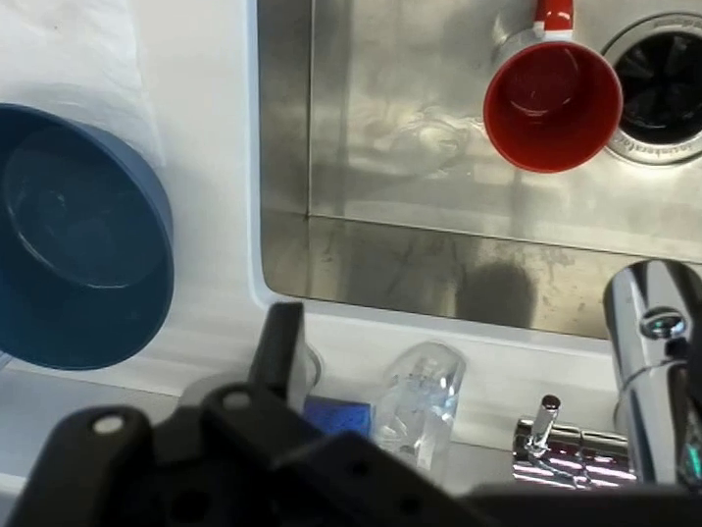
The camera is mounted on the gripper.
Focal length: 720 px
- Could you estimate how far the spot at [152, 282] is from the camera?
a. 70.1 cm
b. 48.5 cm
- b
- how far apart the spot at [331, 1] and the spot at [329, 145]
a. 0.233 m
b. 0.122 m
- b
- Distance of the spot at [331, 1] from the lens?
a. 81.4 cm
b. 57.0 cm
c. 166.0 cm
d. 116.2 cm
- b
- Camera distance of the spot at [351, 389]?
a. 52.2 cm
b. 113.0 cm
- a
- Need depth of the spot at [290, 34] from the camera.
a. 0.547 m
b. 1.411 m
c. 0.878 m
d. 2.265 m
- a
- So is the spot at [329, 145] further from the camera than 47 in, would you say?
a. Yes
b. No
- b
